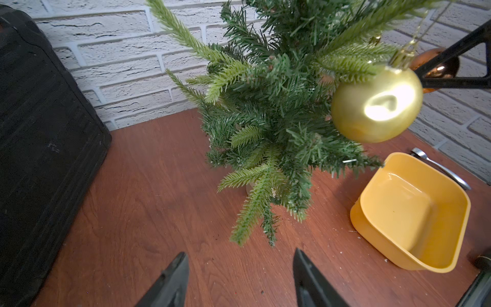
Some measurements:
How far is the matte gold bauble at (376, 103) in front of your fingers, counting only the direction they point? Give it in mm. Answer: 60 millimeters
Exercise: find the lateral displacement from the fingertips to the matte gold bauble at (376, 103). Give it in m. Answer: 0.093 meters to the right
